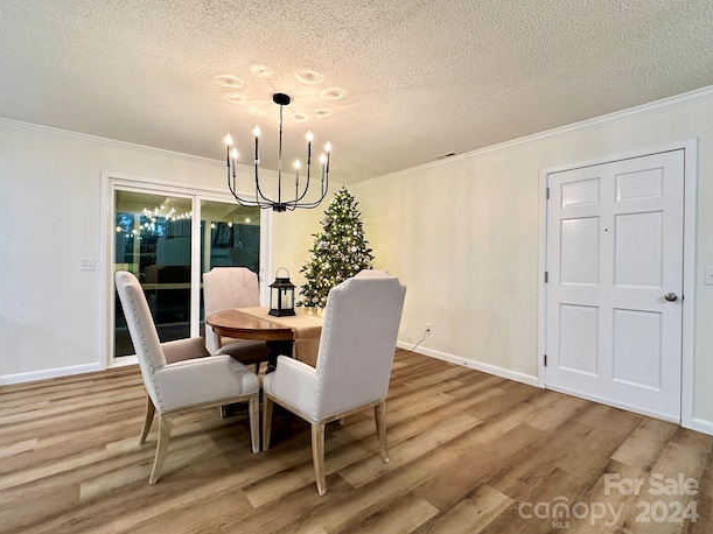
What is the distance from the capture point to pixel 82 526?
58.7 inches

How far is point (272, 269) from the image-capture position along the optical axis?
477 cm

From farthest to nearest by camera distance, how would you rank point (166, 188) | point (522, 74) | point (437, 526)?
point (166, 188) > point (522, 74) > point (437, 526)

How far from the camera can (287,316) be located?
8.22 ft

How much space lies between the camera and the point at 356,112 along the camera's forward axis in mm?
2796

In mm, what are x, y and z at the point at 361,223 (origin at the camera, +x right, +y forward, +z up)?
(64, 4692, 624)

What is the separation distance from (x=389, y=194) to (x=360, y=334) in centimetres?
347

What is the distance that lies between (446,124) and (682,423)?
2991 mm

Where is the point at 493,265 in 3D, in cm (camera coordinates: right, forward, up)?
(151, 369, 2)

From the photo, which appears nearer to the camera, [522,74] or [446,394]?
[522,74]

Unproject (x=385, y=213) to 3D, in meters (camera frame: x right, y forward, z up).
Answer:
(0.43, 4.96, 0.80)

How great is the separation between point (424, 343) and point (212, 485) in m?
3.12

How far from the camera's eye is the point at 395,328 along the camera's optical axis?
1.96 metres

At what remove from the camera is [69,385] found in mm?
3110

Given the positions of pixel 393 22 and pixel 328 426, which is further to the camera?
pixel 328 426

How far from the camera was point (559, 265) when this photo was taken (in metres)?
3.20

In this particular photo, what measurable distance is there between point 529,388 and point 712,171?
2228mm

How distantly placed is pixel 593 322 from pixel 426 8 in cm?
285

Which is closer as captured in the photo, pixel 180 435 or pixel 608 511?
pixel 608 511

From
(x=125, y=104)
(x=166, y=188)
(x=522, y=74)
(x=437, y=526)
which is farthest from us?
(x=166, y=188)

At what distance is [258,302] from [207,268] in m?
1.29

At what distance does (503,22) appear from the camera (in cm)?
174

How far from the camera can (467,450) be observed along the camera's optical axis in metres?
2.16
